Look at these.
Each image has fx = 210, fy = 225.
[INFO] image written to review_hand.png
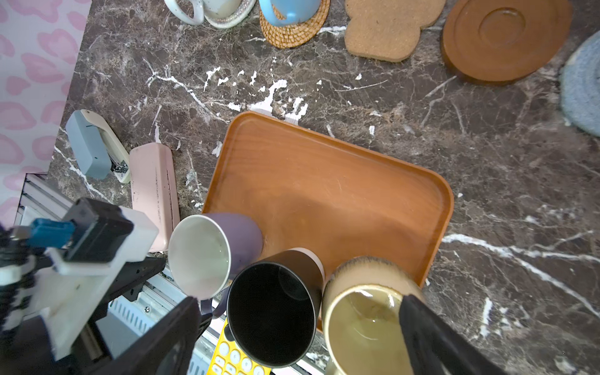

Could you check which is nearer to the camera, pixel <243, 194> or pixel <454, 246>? pixel <454, 246>
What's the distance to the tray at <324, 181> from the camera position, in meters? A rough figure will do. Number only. 0.28
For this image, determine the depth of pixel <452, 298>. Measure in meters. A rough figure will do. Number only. 0.24
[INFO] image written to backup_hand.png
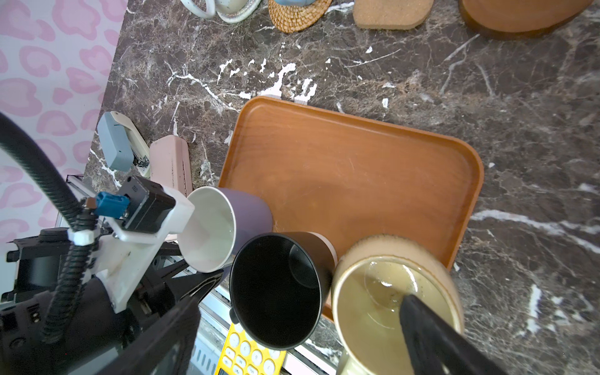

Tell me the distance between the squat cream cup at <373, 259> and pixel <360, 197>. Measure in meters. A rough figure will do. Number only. 0.10
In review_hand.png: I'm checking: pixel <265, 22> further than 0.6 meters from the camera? no
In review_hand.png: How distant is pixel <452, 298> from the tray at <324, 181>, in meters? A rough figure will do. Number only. 0.19
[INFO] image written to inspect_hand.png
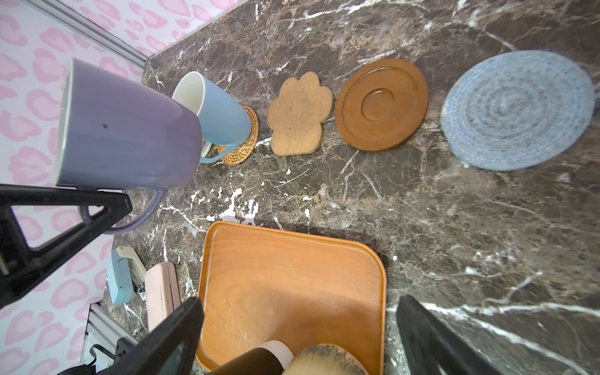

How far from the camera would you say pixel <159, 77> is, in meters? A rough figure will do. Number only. 0.61
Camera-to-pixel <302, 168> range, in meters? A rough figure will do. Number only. 0.31
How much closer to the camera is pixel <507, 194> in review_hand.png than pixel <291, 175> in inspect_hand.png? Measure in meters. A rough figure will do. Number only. 0.10
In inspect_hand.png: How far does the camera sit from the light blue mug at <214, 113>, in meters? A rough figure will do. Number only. 0.29
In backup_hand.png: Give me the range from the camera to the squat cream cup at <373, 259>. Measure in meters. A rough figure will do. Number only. 0.16
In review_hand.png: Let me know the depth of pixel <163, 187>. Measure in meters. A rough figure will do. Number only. 0.33
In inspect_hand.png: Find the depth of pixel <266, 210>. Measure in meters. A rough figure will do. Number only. 0.34
